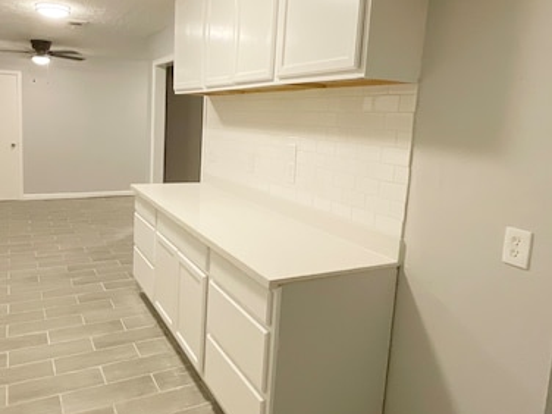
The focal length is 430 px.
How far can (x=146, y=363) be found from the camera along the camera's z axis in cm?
247

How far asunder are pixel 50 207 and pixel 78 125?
1367 millimetres

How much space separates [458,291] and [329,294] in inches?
18.2

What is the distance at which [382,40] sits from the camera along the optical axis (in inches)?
63.4

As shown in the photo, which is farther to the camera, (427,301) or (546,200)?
(427,301)

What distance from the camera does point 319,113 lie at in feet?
7.58

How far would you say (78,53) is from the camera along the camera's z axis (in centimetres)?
585

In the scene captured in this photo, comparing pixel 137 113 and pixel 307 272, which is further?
pixel 137 113

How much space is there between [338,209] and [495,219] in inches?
30.1

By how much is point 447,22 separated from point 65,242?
411 cm

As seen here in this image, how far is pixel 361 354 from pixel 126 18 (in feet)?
11.6

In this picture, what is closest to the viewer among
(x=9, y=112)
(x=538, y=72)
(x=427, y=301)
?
(x=538, y=72)

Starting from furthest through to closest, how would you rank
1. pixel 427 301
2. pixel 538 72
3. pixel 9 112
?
pixel 9 112
pixel 427 301
pixel 538 72

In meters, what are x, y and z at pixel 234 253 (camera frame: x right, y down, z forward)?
(-0.19, 0.19, 1.81)

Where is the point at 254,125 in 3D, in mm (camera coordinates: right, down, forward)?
(-158, -571, 2908)

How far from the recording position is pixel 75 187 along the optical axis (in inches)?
253

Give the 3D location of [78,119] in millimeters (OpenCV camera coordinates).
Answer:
(-3070, -1356, 6172)

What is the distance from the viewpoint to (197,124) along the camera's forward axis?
20.8ft

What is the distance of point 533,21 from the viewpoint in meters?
1.40

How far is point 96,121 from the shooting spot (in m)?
6.30

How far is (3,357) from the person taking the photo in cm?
236

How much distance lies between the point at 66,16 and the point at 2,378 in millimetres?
3121

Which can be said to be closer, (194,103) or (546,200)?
(546,200)
